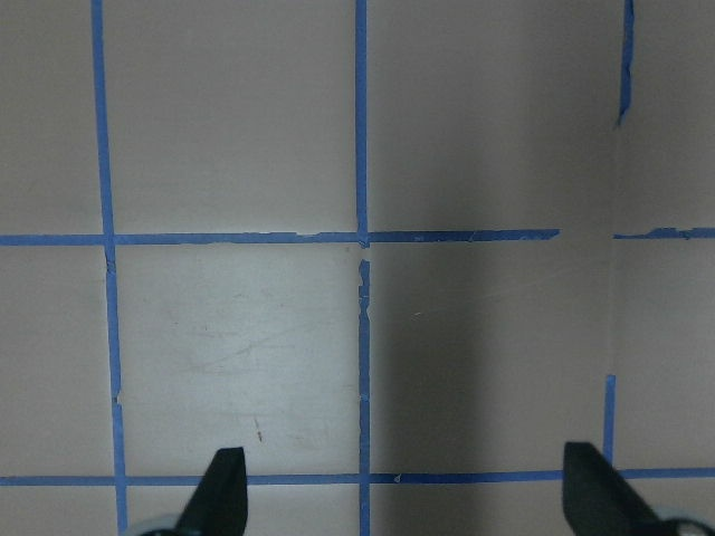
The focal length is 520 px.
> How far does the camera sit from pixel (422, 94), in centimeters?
47.8 centimeters
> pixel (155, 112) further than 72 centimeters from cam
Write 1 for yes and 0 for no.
0
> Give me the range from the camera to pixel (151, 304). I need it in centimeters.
49.5 centimeters
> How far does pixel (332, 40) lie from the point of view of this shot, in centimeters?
47.3 centimeters
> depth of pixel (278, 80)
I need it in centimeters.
47.6 centimeters
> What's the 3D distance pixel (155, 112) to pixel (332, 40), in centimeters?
17.6 centimeters
